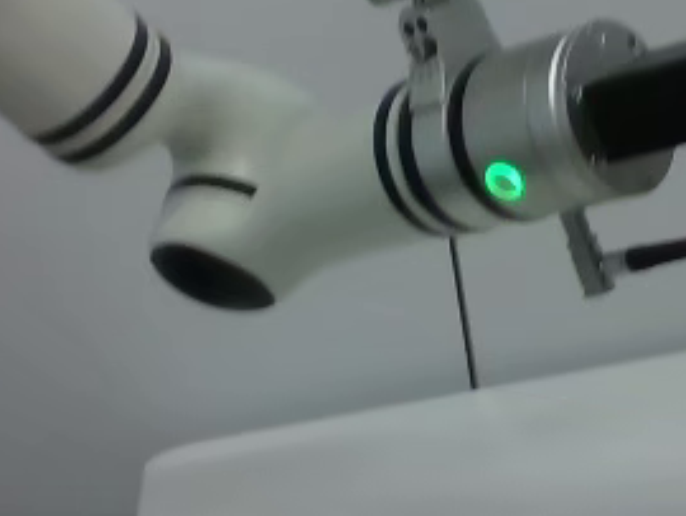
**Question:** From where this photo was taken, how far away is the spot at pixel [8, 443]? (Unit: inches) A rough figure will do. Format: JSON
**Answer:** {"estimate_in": 34}

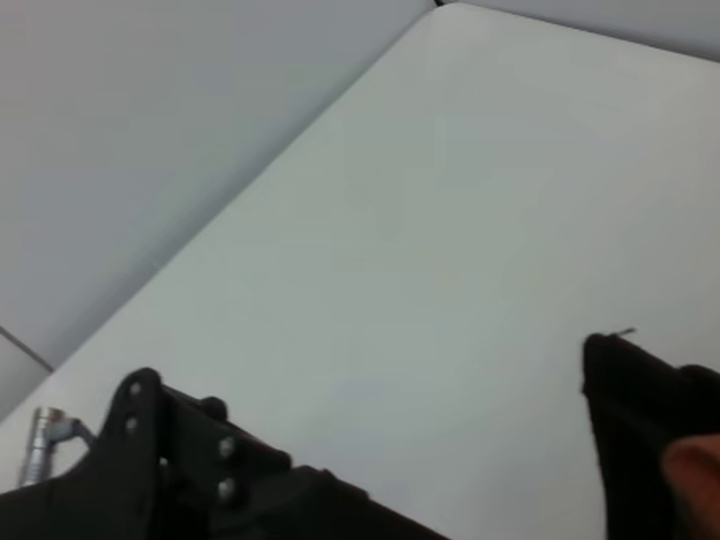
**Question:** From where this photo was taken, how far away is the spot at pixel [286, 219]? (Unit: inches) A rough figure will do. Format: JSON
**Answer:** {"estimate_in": 27}

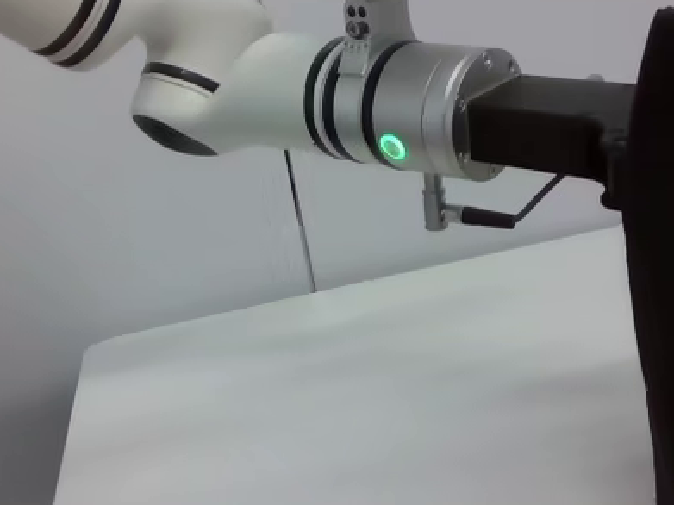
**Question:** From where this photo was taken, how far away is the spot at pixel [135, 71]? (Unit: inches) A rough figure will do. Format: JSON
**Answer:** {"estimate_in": 32}

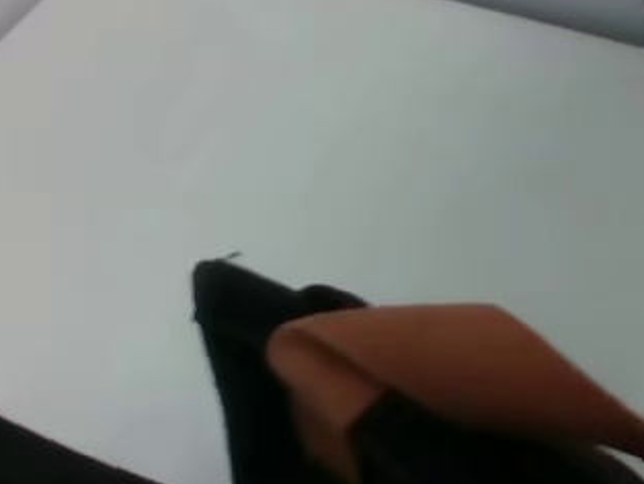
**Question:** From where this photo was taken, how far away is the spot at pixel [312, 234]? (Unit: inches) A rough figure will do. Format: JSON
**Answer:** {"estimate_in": 22}

